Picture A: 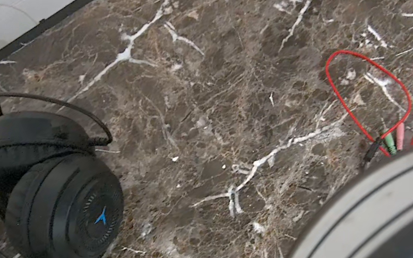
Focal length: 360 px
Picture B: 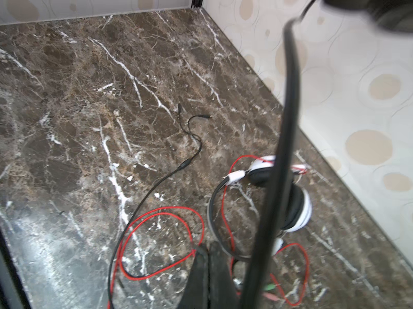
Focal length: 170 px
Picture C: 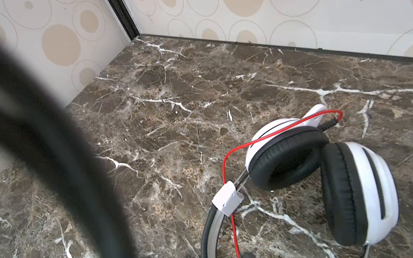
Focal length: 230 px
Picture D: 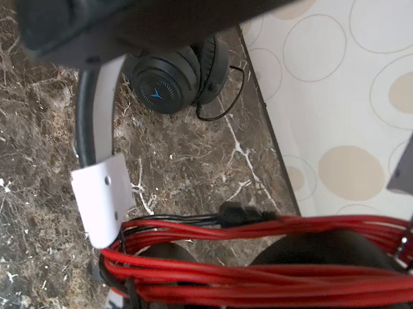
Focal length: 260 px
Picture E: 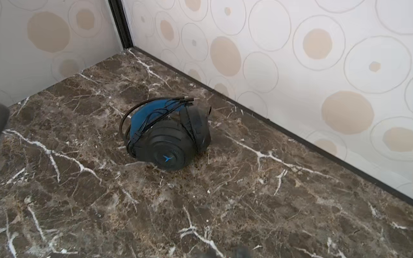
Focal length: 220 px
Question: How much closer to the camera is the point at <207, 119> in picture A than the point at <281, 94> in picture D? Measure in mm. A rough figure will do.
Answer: 151

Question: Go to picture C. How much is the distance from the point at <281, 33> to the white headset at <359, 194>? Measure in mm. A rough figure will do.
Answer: 405

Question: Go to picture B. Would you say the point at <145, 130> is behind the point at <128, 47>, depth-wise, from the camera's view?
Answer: no

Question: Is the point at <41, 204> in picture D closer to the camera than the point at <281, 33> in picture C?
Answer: yes

